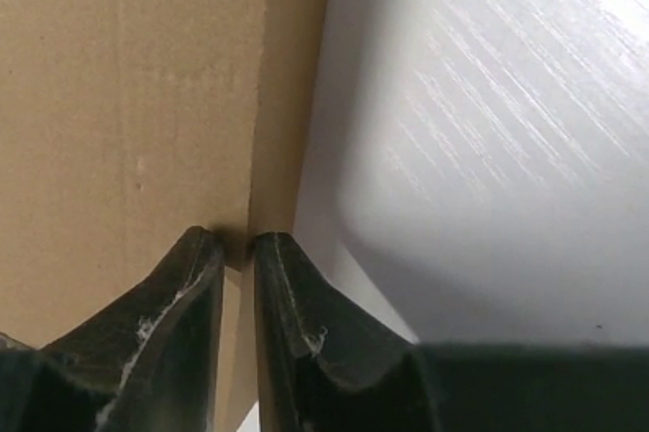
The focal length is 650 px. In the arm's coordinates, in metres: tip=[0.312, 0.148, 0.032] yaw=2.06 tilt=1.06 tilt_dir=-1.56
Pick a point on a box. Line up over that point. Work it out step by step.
Box: pixel (28, 18)
Where the gripper would land: (240, 240)
Gap right in the image ≈ -0.044 m
Gap up in the image ≈ 0.046 m
Image right, in the arm's axes = (cos(yaw), sin(yaw)) = (cos(2.06), sin(2.06)) = (-0.470, 0.883)
Image up, in the arm's axes = (-sin(yaw), cos(yaw)) = (-0.883, -0.470)
Move = gap right × image right + gap up × image up = -0.044 × (-0.470, 0.883) + 0.046 × (-0.883, -0.470) = (-0.020, -0.060) m
Goal = tip + move = (0.312, 0.148) + (-0.020, -0.060) = (0.292, 0.088) m
Distance to move = √((-0.020)² + (-0.060)²) = 0.063 m
Lined up already (within 0.02 m)? 0.063 ≥ 0.02, so no
